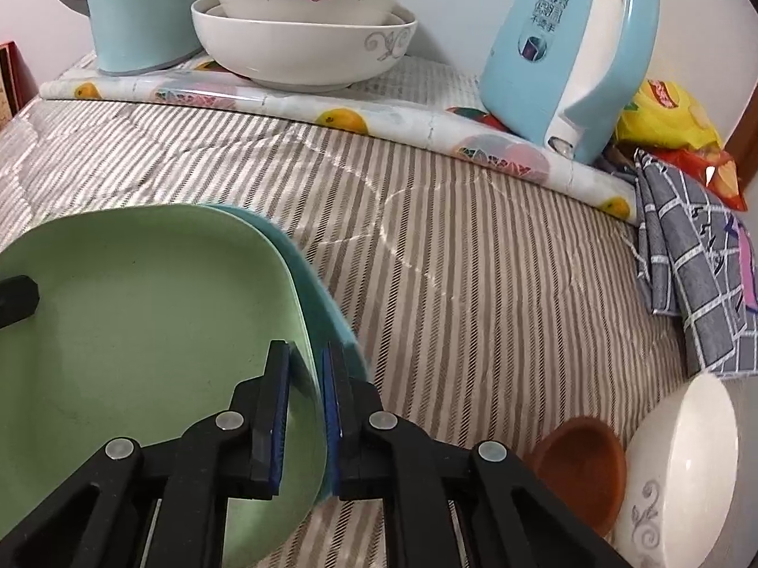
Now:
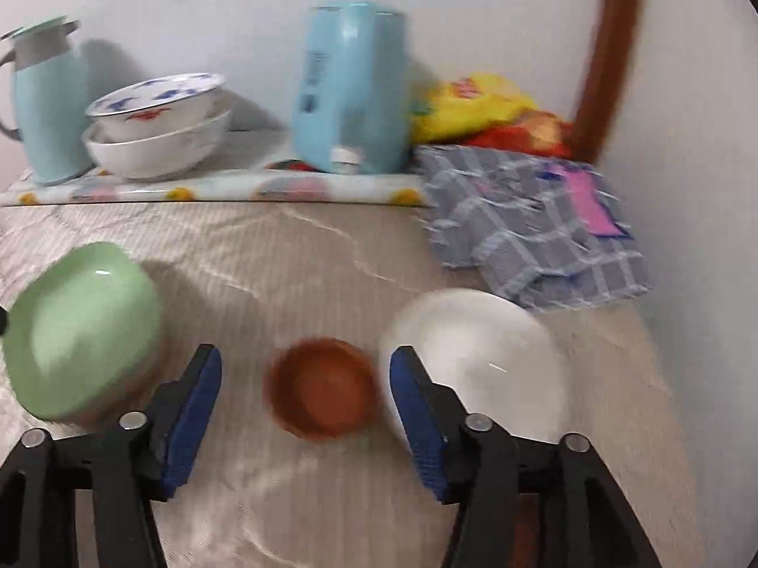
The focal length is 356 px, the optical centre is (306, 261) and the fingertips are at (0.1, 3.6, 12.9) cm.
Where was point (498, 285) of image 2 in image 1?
[716, 358]
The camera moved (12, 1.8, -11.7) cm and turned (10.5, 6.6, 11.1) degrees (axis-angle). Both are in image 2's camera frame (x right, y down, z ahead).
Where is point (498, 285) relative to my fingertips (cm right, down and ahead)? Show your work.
Match in image 1: (716, 358)
Lens distortion: too large to triangulate
Depth by eye ≈ 25.6 cm
Right of the camera ≈ 15.5 cm
Down from the camera ≈ 1.9 cm
From the fingertips = (right, down, depth) - fingertips = (15.5, 1.9, 25.6) - (0.1, 3.6, 12.9) = (15.4, -1.7, 12.7) cm
Between the fingers? no
